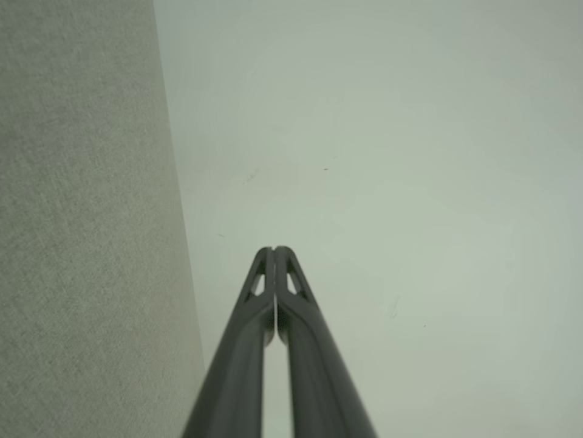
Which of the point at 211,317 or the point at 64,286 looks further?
the point at 211,317

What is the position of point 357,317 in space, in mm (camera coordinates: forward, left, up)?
(805, -169, -258)

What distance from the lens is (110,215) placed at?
0.198 meters

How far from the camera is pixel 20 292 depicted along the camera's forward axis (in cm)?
12.7

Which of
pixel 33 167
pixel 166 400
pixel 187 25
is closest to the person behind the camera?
pixel 33 167

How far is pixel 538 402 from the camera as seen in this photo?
37.42 inches

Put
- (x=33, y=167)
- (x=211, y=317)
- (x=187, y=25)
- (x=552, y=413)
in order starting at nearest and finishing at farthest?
(x=33, y=167) → (x=187, y=25) → (x=211, y=317) → (x=552, y=413)

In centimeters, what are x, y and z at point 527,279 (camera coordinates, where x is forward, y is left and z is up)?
(75.6, -56.5, -14.5)

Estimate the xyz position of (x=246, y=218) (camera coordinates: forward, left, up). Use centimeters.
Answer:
(67.0, 10.3, 0.2)

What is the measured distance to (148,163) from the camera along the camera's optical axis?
26.1 cm

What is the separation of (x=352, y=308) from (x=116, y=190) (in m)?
0.697

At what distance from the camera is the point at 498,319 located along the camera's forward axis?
806mm

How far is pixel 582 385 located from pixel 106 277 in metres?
1.311

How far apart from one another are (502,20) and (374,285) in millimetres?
584

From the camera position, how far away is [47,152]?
14.3 centimetres

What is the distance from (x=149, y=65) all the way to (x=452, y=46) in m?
0.520

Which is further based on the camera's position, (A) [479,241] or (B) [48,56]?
(A) [479,241]

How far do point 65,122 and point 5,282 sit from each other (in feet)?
0.296

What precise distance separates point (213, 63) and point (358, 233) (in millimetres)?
463

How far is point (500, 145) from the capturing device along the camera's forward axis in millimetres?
617

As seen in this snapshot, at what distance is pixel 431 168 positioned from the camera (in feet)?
2.076

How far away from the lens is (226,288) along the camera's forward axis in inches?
30.11

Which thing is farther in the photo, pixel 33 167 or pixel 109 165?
pixel 109 165
